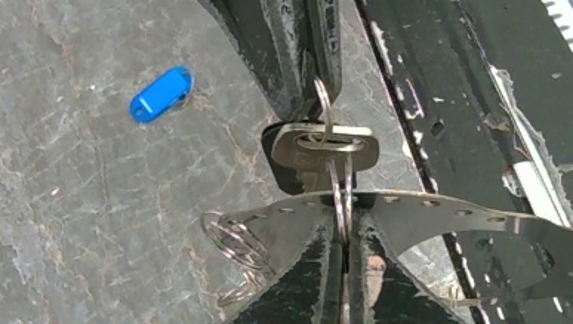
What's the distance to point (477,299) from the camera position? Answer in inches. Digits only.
13.2

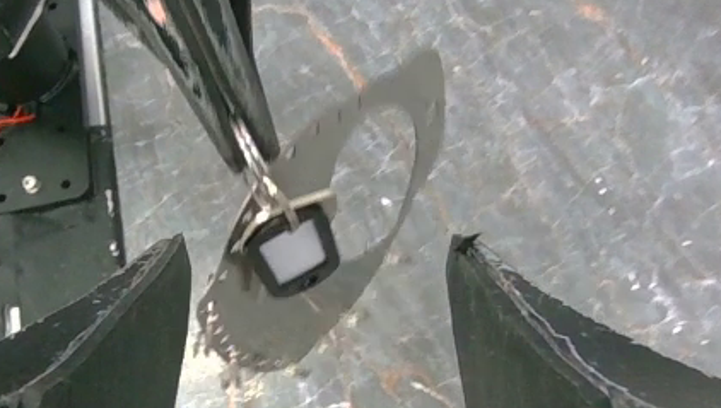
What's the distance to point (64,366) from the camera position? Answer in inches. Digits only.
3.2

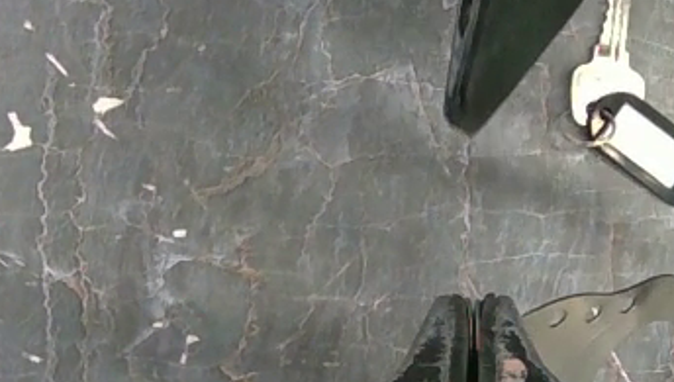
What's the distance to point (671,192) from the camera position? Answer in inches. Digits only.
10.3

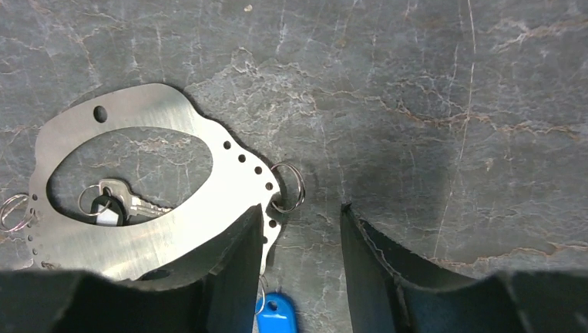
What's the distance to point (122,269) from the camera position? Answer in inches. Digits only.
7.8

